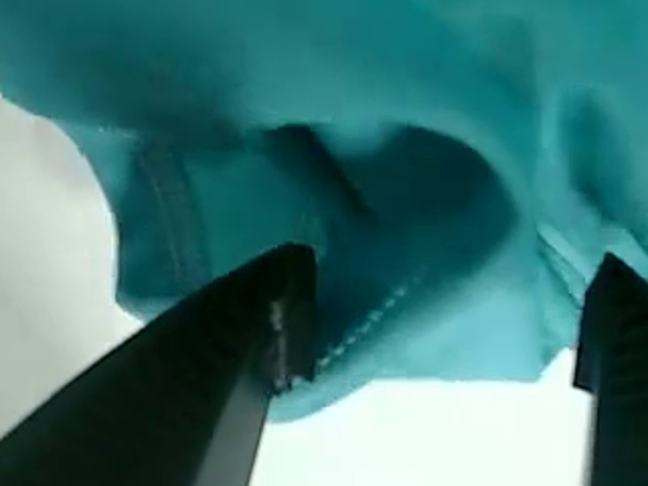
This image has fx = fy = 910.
Query: Please estimate how far the point at (x=284, y=144) lies from the point at (x=495, y=462).
1. 2.1 in
2. 3.7 in
Result: 2. 3.7 in
Query: Checking: how far is the point at (x=638, y=412) from my camera right now?
1. 1.8 in
2. 3.7 in
Result: 2. 3.7 in
Query: Estimate the camera's range to the point at (x=359, y=3).
1. 8.9 in
2. 4.9 in
Result: 2. 4.9 in
Query: Which of the point at (x=495, y=462) or the point at (x=284, y=144) is the shorter distance from the camera?
1. the point at (x=284, y=144)
2. the point at (x=495, y=462)
Result: 1. the point at (x=284, y=144)
Query: Depth of the point at (x=446, y=108) from the viewer?
1. 2.8 in
2. 5.0 in
3. 8.9 in
4. 15.6 in
Result: 2. 5.0 in
